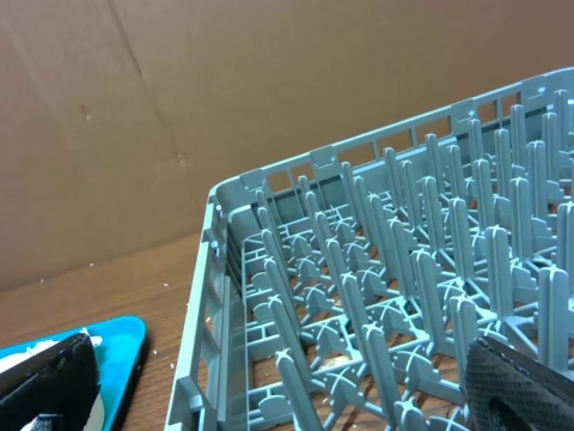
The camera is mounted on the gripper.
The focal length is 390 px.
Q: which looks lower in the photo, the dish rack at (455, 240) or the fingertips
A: the fingertips
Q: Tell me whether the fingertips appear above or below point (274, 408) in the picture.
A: above
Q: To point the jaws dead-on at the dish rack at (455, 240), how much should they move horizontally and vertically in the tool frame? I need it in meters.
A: right by 0.146 m, down by 0.084 m
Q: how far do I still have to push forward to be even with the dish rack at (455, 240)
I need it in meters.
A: 0.217 m
